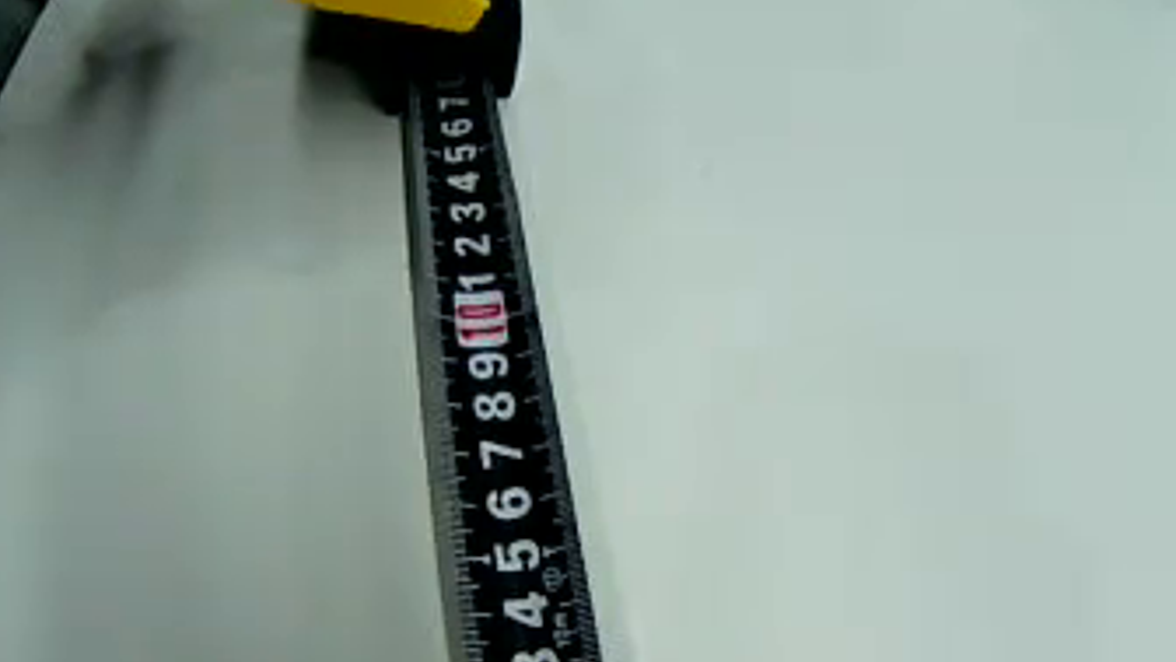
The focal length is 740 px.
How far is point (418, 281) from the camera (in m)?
0.158
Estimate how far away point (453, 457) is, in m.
0.135
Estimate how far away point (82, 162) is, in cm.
19.6
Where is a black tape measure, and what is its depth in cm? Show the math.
Position in the image: (516, 586)
Endpoints: (434, 474), (562, 452)
Size in the image = sqrt((562 - 434)**2 + (474 - 452)**2) = 130 px
Physical size ~ 2.4 cm
Depth = focal length * physical size / size in the image = 740 * 2.4 / 130 = 13.7 cm
